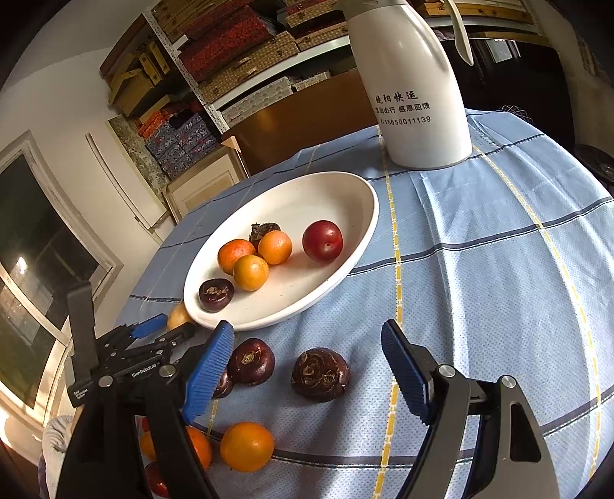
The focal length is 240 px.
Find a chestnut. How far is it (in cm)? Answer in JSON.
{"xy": [216, 293], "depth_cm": 24.5}
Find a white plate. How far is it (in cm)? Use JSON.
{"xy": [342, 198], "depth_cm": 29.4}
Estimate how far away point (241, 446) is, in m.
0.115
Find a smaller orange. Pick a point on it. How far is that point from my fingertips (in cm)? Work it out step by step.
Where the fingertips would meet: pixel (310, 326), depth ≈ 12.9 cm
Smaller orange: pixel (276, 245), depth ≈ 24.6 cm
Forward = object depth - fingertip depth = 24.6 - 12.9 = 11.7 cm
Right of the fingertips ≈ -3.5 cm
Down from the fingertips ≈ -5.4 cm
Total distance = √(forward² + right² + down²) = √(11.7² + (-3.5)² + (-5.4)²) = 13.4 cm
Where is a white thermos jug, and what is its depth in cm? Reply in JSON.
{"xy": [406, 71], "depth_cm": 19.6}
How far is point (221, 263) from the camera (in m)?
0.262
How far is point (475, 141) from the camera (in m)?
0.275
